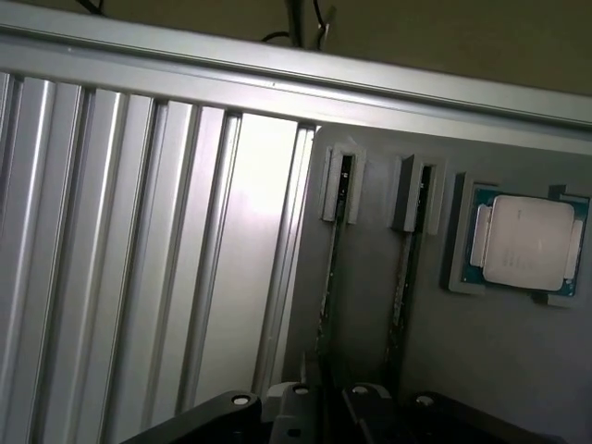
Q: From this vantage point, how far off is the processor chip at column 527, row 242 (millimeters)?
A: 167mm
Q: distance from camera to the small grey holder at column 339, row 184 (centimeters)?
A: 16.2cm
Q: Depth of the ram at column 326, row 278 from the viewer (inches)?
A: 7.2in
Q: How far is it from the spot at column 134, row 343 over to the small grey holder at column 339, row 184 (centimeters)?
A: 14.4cm
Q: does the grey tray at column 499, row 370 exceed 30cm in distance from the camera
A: no
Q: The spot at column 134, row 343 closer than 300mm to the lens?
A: yes
